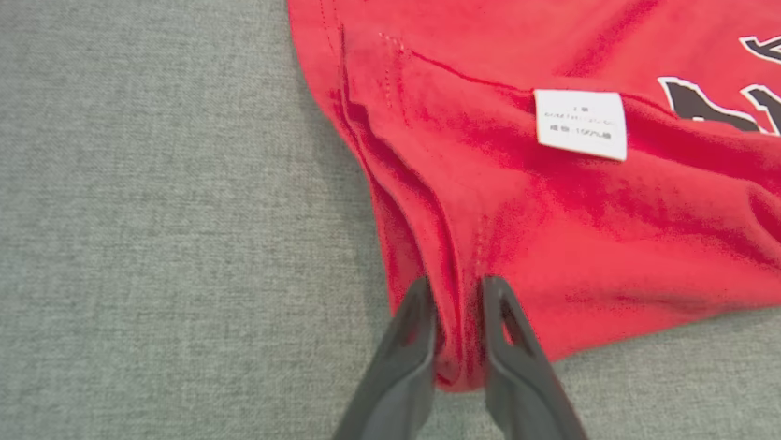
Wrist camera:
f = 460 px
1. Give me the signed offset of the white care label from the camera along each of the axes x forward, y left, z up, in centimetres.
(14.4, -4.3, 4.6)
